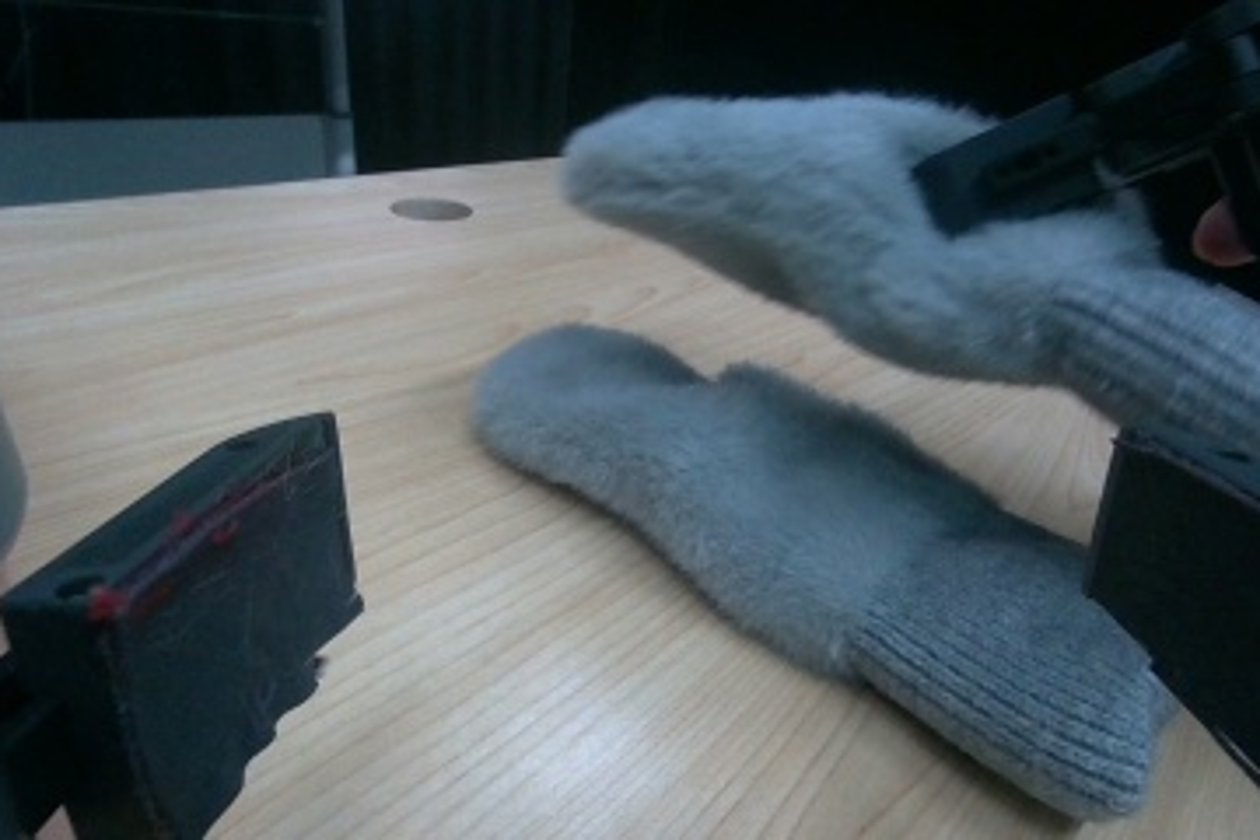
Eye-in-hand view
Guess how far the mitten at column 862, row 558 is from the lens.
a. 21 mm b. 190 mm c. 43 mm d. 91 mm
b. 190 mm
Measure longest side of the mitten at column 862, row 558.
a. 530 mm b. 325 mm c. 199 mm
c. 199 mm
